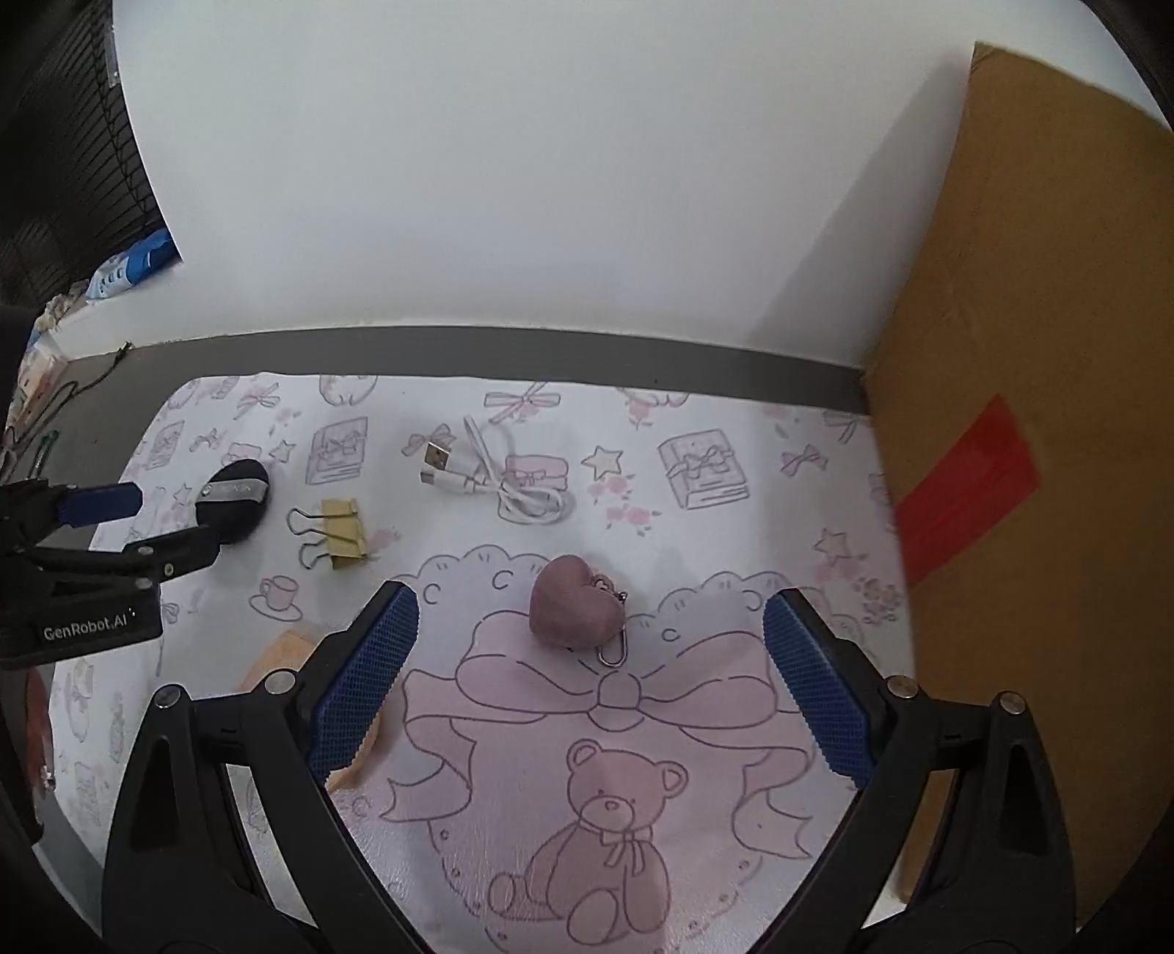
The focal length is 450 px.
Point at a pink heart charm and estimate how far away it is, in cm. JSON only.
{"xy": [574, 611], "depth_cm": 15.3}
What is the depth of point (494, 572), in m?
0.182
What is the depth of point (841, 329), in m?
0.233
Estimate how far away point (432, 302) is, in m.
0.268
